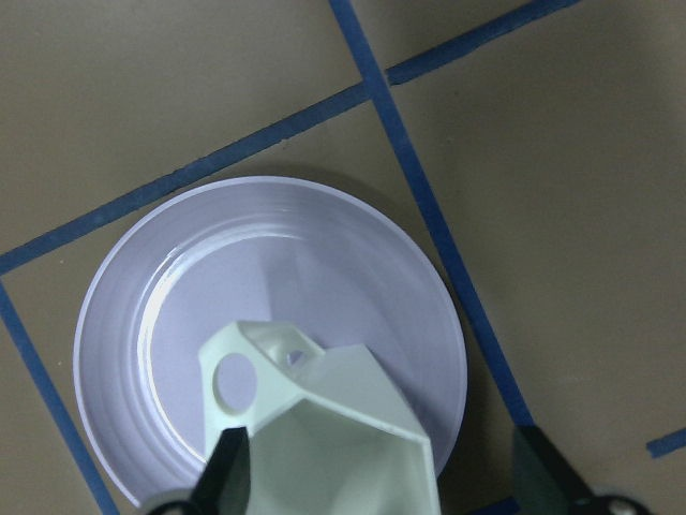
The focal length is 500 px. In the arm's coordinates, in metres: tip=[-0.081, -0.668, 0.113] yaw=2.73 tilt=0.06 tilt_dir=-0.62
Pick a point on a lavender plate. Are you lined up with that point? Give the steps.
Lavender plate: pixel (321, 258)
Spot straight below the gripper: (381, 348)
Gap right in the picture ≈ -0.031 m
Gap up in the picture ≈ 0.050 m
Picture right, in the arm's axes = (cos(yaw), sin(yaw)) = (cos(2.73), sin(2.73)) = (-0.916, 0.400)
Picture up, in the arm's axes = (-sin(yaw), cos(yaw)) = (-0.400, -0.916)
Move = gap right · picture right + gap up · picture up = -0.031 · (-0.916, 0.400) + 0.050 · (-0.400, -0.916) = (0.008, -0.058) m
Target = tip + move = (-0.081, -0.668) + (0.008, -0.058) = (-0.073, -0.726) m
Length of the move = √(0.008² + (-0.058)²) = 0.059 m
Lined up (within 0.02 m)? 0.059 ≥ 0.02, so no
